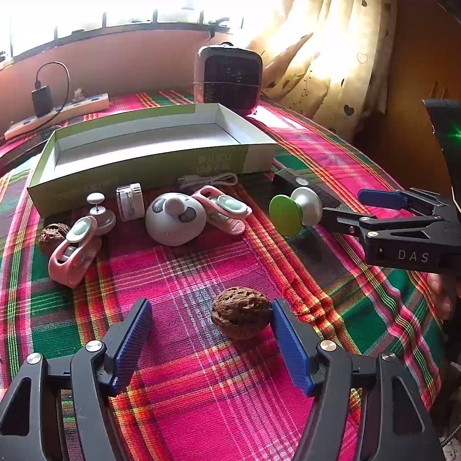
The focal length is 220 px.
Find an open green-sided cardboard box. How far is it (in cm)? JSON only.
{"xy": [73, 196], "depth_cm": 15.9}
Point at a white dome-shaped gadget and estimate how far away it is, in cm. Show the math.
Position in the image: (174, 218)
Edges: (146, 209), (202, 230)
Size in the image = √((202 − 146)² + (230 − 209)²) = 60 px
Actual size ≈ 4.3 cm
Depth = focal length × actual size / size in the image = 220 × 4.3 / 60 = 15.8 cm
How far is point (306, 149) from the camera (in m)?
0.293
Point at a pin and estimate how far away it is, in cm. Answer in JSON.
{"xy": [97, 211], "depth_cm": 14.4}
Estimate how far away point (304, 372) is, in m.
0.065
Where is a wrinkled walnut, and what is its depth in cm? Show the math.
Position in the image: (241, 312)
Edges: (221, 330), (261, 292)
Size in the image = √((261 − 221)² + (330 − 292)²) = 55 px
Actual size ≈ 2.8 cm
Depth = focal length × actual size / size in the image = 220 × 2.8 / 55 = 11.2 cm
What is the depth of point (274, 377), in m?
0.102
